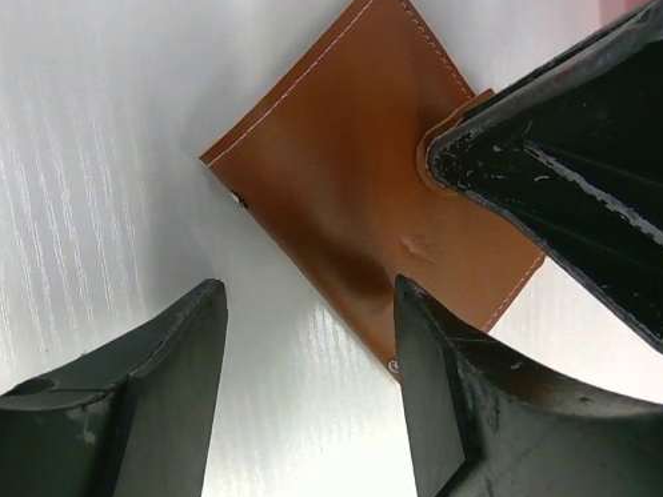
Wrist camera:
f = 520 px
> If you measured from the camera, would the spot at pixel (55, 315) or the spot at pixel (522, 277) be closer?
The spot at pixel (55, 315)
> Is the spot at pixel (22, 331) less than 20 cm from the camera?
Yes
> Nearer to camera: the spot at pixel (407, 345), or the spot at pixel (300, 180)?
The spot at pixel (407, 345)
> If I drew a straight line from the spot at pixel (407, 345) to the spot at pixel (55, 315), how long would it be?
Around 9 cm
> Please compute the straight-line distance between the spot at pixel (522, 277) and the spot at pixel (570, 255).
Around 6 cm
